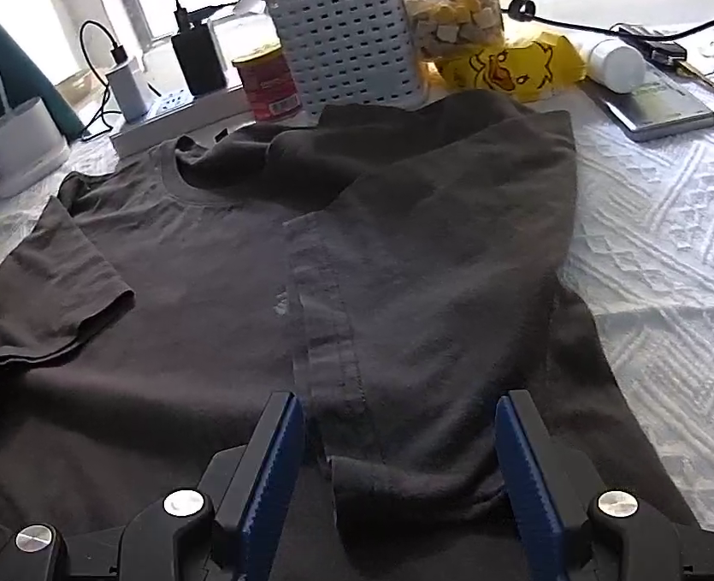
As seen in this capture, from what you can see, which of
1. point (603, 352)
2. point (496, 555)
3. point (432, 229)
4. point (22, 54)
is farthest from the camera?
point (22, 54)

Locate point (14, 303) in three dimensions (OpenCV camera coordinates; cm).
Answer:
(-24.5, 1.2, 32.0)

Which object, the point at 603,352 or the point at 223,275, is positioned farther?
the point at 223,275

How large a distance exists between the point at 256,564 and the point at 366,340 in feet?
0.435

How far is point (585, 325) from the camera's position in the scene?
6.67 inches

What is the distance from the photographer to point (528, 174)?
0.795 feet

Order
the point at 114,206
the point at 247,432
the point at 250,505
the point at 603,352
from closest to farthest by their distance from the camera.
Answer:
the point at 250,505 → the point at 603,352 → the point at 247,432 → the point at 114,206

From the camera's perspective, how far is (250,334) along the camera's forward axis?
239 millimetres

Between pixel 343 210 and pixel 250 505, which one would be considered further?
pixel 343 210

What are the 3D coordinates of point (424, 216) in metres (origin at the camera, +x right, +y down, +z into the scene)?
(0.031, -0.035, 0.242)

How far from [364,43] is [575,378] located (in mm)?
277

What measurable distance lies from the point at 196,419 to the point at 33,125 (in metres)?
0.492

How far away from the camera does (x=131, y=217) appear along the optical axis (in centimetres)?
35.7

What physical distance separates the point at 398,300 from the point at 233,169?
0.591 ft

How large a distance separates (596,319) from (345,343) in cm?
9.9

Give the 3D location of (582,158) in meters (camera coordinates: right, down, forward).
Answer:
(0.124, -0.073, 0.267)

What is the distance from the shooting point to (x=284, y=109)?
1.359 feet

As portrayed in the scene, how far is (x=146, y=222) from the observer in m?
0.346

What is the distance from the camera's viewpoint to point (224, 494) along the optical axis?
0.280ft

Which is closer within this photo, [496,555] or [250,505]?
[250,505]

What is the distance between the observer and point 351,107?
345 millimetres

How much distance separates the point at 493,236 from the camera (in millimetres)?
218
